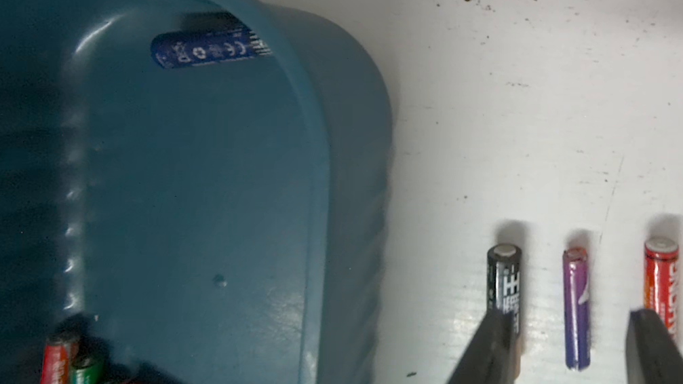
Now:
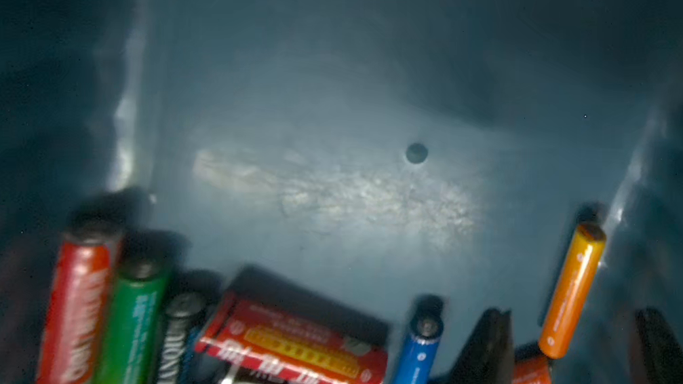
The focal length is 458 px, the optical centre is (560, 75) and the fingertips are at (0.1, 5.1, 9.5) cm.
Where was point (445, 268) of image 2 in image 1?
[253, 366]
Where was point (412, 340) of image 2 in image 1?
out of view
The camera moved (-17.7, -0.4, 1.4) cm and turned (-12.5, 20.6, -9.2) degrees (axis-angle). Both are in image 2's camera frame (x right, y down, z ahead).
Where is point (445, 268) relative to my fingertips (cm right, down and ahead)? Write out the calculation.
Match in image 1: (253, 366)
Lens distortion: small
With the camera's turn undone = (253, 366) rotated by (12.5, -20.6, 9.2) degrees = (-66, 247)
Parallax in x = -66 - 445 = -511 px
Pixels from centre = -66 - 560 = -626 px
Depth = (focal length · move right - pixels from centre · move ahead) / parallax = (458 · (-17.7) - (-626) · 1.4) / (-511) = (-8106.6 - (-876.4)) / (-511) = -7230.2 / (-511) = 14.1 cm
Right of the camera ≈ -3.5 cm
Down from the camera ≈ 5.6 cm
From the fingertips = (right, down, depth) - fingertips = (-3.5, 5.6, 14.1) - (0.1, 5.1, 9.5) = (-3.6, 0.5, 4.6) cm
Would the fingertips close on that exact spot? no
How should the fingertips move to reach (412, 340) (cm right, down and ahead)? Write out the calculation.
Match in image 1: out of view, so can't triangulate
Depth by eye ≈ 13.6 cm
Right of the camera ≈ -4.4 cm
Down from the camera ≈ 7.4 cm
From the fingertips = (right, down, depth) - fingertips = (-4.4, 7.4, 13.6) - (0.1, 5.1, 9.5) = (-4.5, 2.3, 4.1) cm
Would the fingertips close on that exact spot? no
